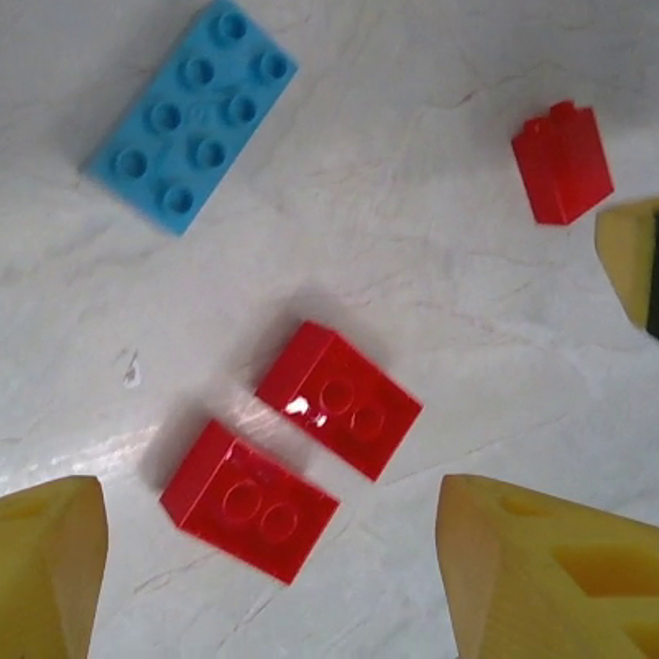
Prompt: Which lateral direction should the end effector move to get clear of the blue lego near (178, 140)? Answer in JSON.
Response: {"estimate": "right"}

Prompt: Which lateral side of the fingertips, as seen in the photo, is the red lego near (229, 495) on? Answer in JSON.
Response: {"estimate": "left"}

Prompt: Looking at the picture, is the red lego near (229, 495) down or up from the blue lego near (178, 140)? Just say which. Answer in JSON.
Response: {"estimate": "down"}

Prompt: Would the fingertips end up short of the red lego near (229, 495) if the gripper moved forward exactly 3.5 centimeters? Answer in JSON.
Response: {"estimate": true}

